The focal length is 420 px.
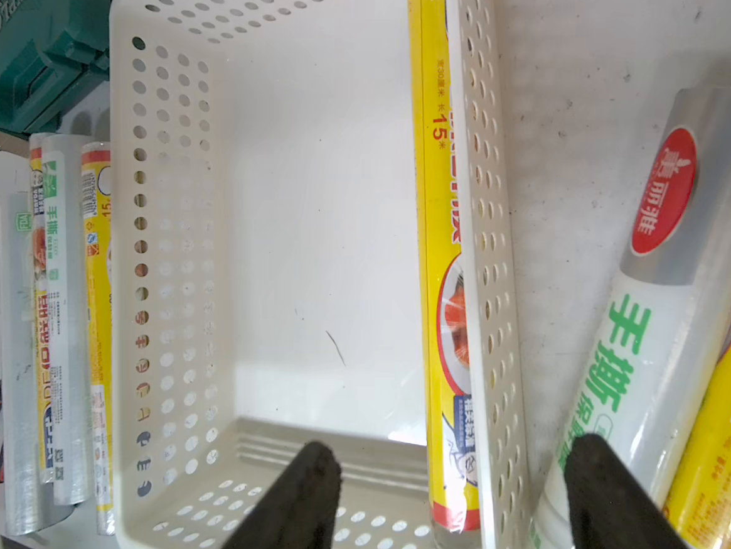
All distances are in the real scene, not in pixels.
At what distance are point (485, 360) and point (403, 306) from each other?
9.2 cm

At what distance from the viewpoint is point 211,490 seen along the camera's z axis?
13.71 inches

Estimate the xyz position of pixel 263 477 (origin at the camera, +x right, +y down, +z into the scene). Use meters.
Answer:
(-0.070, 0.136, 0.342)

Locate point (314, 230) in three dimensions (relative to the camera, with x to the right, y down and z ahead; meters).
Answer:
(-0.034, -0.031, 0.312)

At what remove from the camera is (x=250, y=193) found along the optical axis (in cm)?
34.7

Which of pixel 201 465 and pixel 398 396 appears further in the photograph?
pixel 201 465

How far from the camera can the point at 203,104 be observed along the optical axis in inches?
13.69

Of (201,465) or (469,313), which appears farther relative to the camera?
(201,465)

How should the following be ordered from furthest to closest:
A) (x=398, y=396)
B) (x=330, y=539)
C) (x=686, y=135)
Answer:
(x=398, y=396), (x=686, y=135), (x=330, y=539)

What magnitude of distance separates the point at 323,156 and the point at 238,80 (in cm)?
10.7

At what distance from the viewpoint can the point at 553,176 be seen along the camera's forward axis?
215 mm

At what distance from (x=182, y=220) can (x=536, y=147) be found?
0.26 m

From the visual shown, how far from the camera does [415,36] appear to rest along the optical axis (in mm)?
220

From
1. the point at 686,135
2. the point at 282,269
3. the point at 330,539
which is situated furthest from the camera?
the point at 282,269

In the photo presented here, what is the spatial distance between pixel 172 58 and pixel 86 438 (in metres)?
0.32

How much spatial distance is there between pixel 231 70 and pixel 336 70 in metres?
0.11

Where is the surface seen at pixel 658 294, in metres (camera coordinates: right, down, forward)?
(0.121, 0.008, 0.158)

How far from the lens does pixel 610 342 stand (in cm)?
17.6

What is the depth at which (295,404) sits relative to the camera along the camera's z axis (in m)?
0.33

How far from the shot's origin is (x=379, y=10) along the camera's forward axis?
0.27 metres

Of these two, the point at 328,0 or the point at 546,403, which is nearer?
the point at 546,403

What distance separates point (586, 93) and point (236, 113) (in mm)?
267

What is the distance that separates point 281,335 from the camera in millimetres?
335
